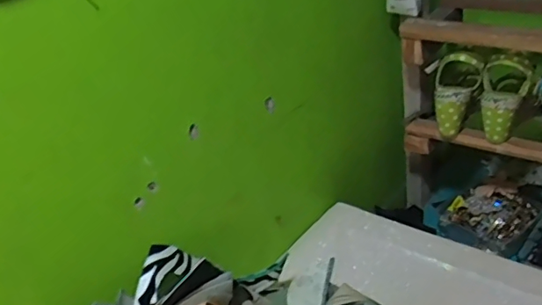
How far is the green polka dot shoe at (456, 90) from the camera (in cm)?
95.8
